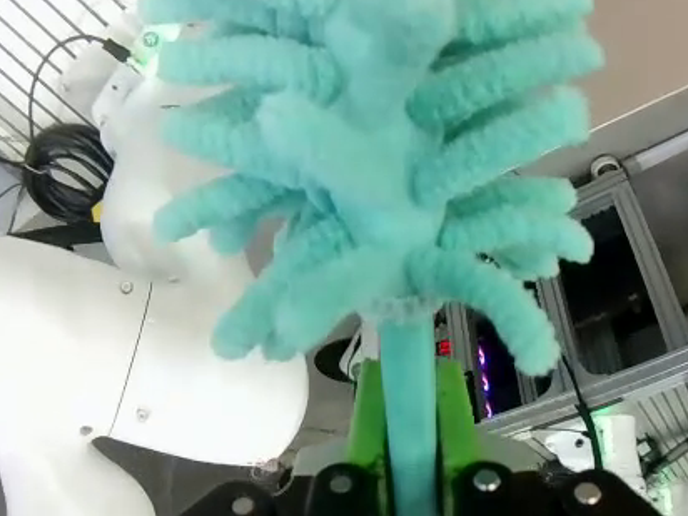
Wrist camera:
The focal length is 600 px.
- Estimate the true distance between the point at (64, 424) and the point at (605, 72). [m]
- 0.462 m
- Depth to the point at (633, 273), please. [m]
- 1.660 m
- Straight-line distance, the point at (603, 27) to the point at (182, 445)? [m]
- 0.425 m
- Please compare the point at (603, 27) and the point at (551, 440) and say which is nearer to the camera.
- The point at (603, 27)
